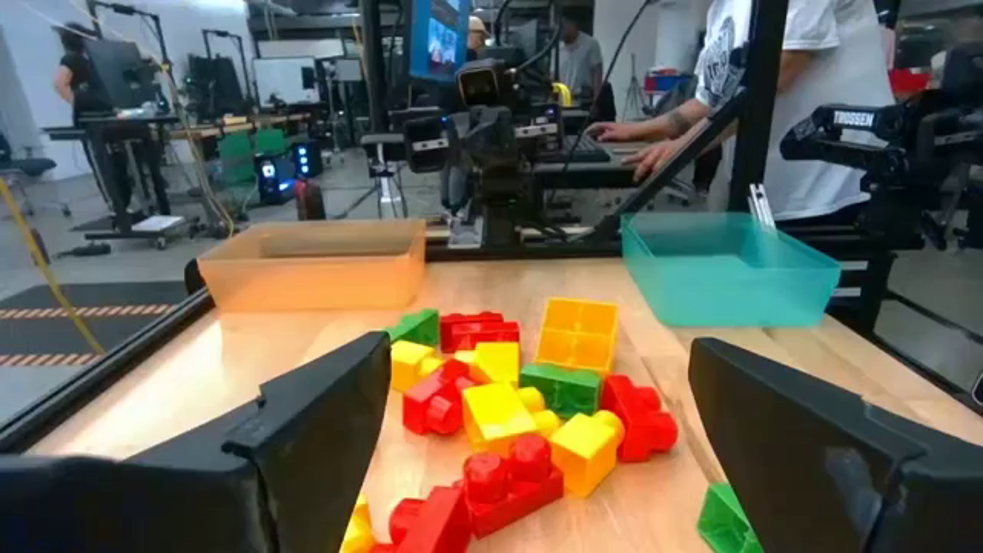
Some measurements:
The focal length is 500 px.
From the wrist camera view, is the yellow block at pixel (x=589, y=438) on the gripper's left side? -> no
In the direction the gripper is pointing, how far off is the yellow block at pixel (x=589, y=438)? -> 6.8 inches
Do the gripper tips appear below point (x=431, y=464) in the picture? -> no
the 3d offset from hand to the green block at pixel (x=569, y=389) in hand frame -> right: 1.8 inches; down: 6.0 inches; forward: 9.3 inches
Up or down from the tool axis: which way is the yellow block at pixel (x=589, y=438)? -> down
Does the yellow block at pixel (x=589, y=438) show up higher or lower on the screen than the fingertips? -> lower
